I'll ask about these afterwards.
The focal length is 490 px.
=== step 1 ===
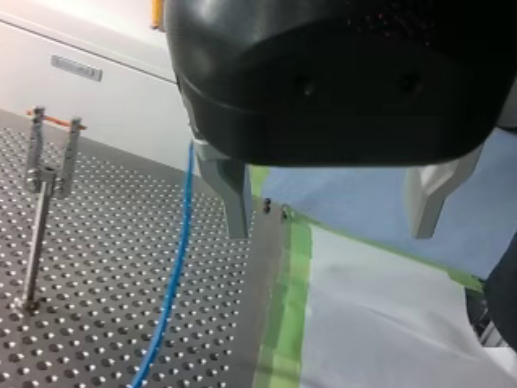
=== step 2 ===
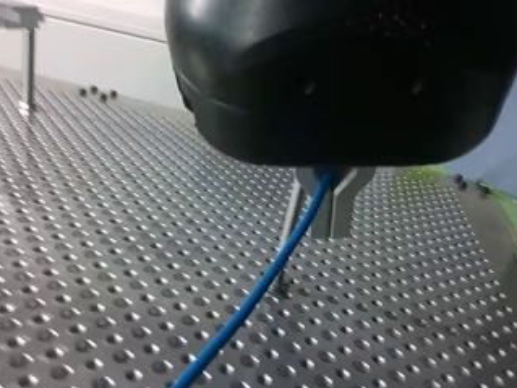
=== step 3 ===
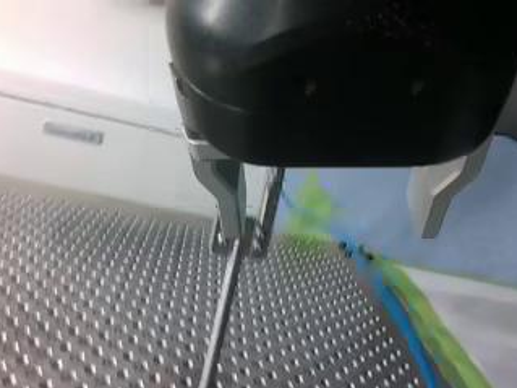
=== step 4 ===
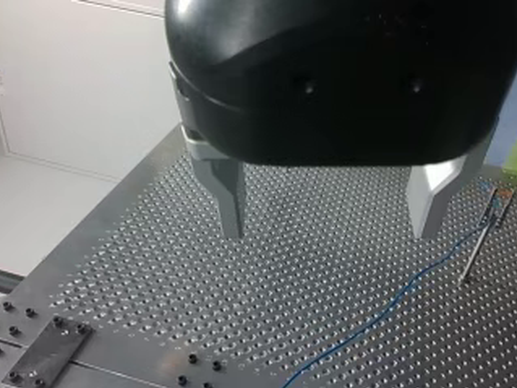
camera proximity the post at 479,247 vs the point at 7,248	the post at 479,247
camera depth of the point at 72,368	22.5 in
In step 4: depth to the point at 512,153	40.8 in
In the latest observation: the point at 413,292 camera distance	28.1 in
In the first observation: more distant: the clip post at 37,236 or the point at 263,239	the point at 263,239
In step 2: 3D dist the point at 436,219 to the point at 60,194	14.2 in
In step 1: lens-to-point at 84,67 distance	46.9 in
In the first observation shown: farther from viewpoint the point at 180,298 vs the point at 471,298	the point at 471,298
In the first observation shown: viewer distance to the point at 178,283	20.3 in
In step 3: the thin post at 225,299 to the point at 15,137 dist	37.3 in
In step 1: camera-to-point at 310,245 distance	27.4 in
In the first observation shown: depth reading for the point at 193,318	18.4 in
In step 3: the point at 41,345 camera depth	13.0 in
